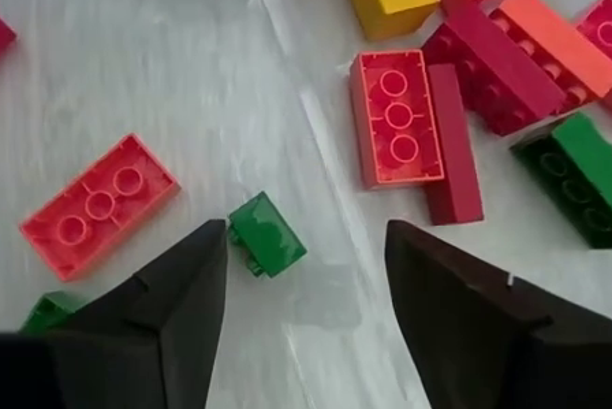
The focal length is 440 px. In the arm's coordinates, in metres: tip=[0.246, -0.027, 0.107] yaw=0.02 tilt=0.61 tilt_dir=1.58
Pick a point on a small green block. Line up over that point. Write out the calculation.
Small green block: pixel (267, 233)
Going straight down, the gripper lands at: (285, 255)
Gap right in the image: about -0.008 m
Gap up in the image: about 0.009 m
Image right, in the arm's axes = (cos(yaw), sin(yaw)) = (cos(0.02), sin(0.02)) = (1.000, 0.020)
Image up, in the arm's axes = (-sin(yaw), cos(yaw)) = (-0.020, 1.000)
Move = gap right * image right + gap up * image up = -0.008 * (1.000, 0.020) + 0.009 * (-0.020, 1.000) = (-0.008, 0.009) m
Goal = tip + move = (0.246, -0.027) + (-0.008, 0.009) = (0.238, -0.018) m
Distance to move = sqrt((-0.008)^2 + 0.009^2) = 0.012 m
Lined up before the move (within 0.02 m)? 0.012 < 0.02, so yes
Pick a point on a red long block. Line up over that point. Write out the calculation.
Red long block: pixel (99, 205)
Going straight down, the gripper lands at: (285, 255)
Gap right in the image: about -0.084 m
Gap up in the image: about 0.022 m
Image right, in the arm's axes = (cos(yaw), sin(yaw)) = (cos(0.02), sin(0.02)) = (1.000, 0.020)
Image up, in the arm's axes = (-sin(yaw), cos(yaw)) = (-0.020, 1.000)
Move = gap right * image right + gap up * image up = -0.084 * (1.000, 0.020) + 0.022 * (-0.020, 1.000) = (-0.084, 0.020) m
Goal = tip + move = (0.246, -0.027) + (-0.084, 0.020) = (0.162, -0.007) m
Distance to move = sqrt((-0.084)^2 + 0.020^2) = 0.086 m
Lined up before the move (within 0.02 m)? 0.086 >= 0.02, so no
